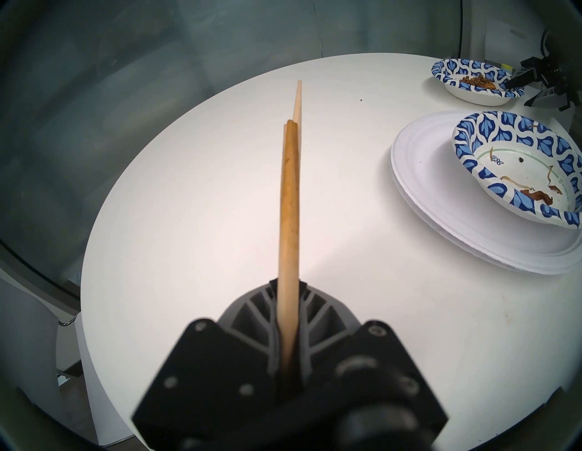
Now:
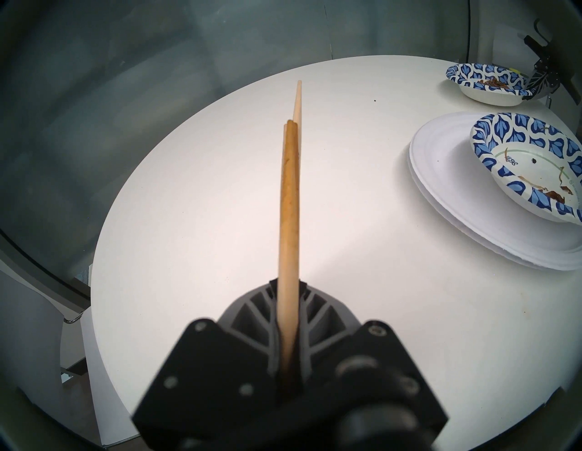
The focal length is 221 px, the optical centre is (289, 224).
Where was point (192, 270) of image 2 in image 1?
[178, 273]
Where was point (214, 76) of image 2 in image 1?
[203, 75]
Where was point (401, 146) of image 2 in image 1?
[385, 147]
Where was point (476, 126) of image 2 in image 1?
[458, 126]
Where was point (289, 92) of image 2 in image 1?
[277, 92]
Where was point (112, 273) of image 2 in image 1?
[102, 277]
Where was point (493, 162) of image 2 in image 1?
[474, 164]
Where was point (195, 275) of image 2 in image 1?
[180, 278]
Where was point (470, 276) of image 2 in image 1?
[449, 279]
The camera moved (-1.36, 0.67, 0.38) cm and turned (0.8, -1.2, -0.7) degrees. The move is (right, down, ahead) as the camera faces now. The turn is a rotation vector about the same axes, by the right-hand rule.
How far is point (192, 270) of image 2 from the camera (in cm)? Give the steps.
In image 1: (178, 273)
Lens distortion: small
With the camera's turn undone = (178, 273) rotated by (-0.8, 1.2, 0.7) degrees = (183, 274)
Disparity in x = 183 - 192 = -9 px, too small to triangulate
Depth ~ 24.1 cm
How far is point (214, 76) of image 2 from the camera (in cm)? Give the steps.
In image 1: (203, 75)
Lens distortion: too large to triangulate
Depth ~ 64.8 cm
